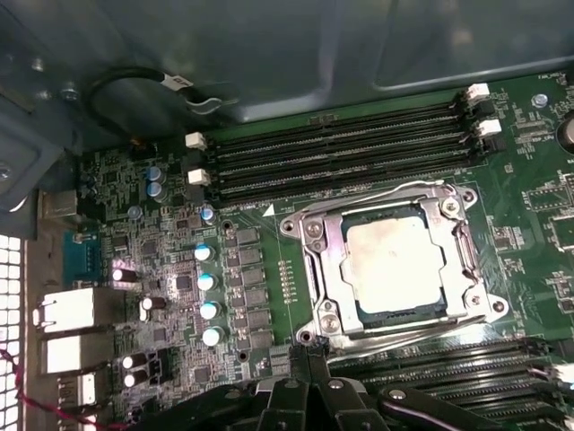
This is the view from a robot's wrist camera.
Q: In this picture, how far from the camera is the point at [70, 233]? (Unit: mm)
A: ~185mm.
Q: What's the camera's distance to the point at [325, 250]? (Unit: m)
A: ~0.178m.
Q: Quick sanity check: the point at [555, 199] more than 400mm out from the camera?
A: No.
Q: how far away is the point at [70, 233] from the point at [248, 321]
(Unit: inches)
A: ~4.1in.
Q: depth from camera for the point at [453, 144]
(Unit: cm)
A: ~18.8cm.
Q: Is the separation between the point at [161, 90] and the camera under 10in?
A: Yes.
